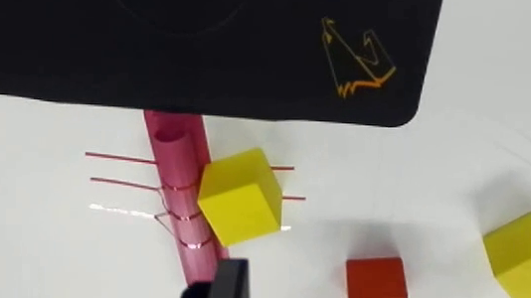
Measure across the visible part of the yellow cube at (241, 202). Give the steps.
True size ≈ 6.7 cm
Opposite edges: (226, 157), (254, 239)
Apparent size = √((254 − 226)² + (239 − 157)²) = 87 px
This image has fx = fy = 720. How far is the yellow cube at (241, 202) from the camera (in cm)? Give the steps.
Distance = focal length × true size / apparent size = 720 × 6.7 / 87 = 55.4 cm
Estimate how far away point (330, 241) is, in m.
0.622
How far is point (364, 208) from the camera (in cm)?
59.7
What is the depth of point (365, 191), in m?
0.587
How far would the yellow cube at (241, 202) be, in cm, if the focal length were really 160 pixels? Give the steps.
Distance = focal length × true size / apparent size = 160 × 6.7 / 87 = 12.3 cm
